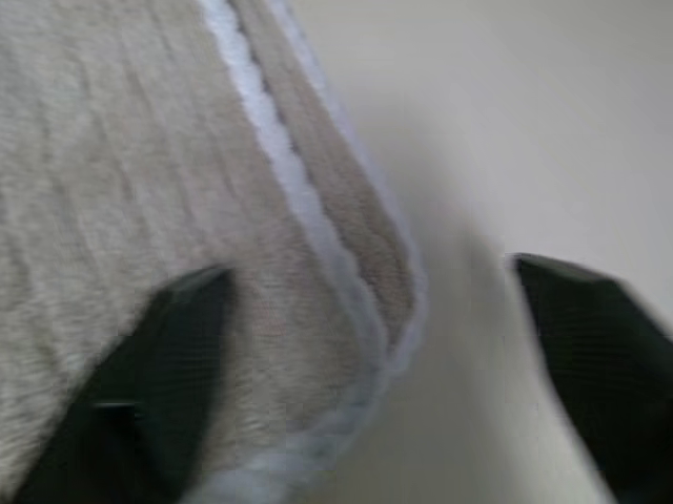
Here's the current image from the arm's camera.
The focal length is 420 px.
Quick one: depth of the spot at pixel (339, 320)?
It's roughly 104 mm from the lens.
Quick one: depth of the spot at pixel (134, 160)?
It's roughly 105 mm from the lens.
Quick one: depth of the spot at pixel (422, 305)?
It's roughly 113 mm from the lens.
